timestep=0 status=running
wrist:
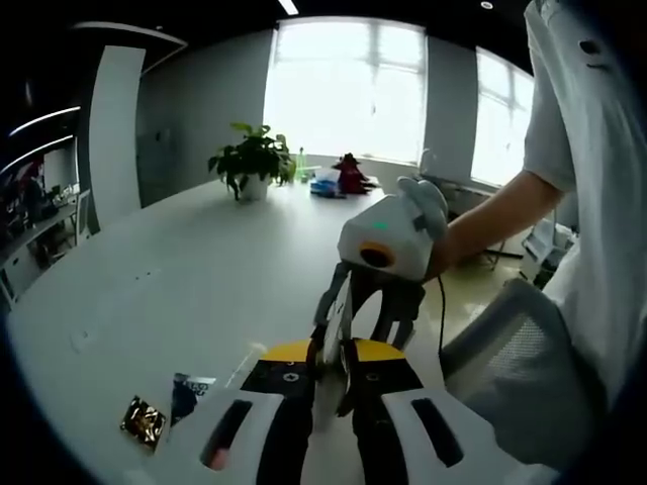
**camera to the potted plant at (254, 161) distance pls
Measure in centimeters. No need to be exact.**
79 cm

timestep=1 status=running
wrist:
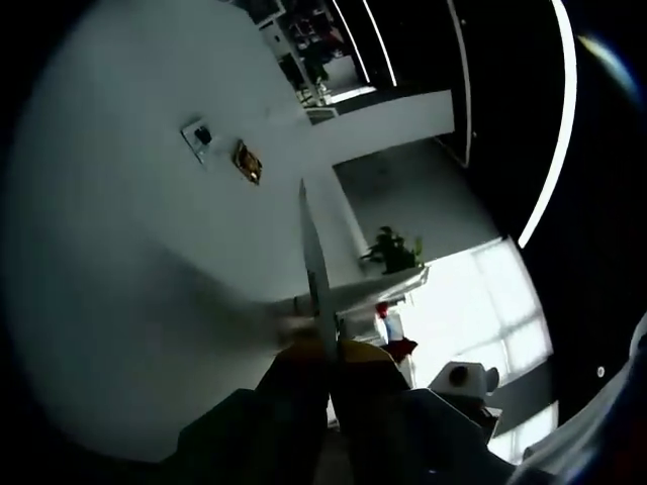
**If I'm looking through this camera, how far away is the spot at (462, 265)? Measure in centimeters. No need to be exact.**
231 cm

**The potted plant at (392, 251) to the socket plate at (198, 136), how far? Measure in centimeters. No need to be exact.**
100 cm

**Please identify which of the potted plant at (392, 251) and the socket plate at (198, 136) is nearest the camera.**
the socket plate

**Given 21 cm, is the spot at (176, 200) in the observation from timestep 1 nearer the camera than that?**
yes

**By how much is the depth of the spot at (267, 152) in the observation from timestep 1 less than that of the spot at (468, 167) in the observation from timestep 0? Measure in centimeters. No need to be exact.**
162 cm

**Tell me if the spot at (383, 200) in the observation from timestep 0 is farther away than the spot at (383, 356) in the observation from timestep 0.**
yes

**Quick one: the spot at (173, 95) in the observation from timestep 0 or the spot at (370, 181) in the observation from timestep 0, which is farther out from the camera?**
the spot at (173, 95) in the observation from timestep 0

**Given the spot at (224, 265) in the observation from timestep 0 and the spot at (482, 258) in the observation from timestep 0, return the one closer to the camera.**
the spot at (224, 265) in the observation from timestep 0

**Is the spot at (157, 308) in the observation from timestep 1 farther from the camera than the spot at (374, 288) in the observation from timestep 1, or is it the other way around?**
the spot at (374, 288) in the observation from timestep 1

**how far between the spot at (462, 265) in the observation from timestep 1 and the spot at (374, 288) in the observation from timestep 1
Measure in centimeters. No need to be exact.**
267 cm

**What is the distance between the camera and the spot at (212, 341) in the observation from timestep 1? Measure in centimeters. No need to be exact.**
15 cm

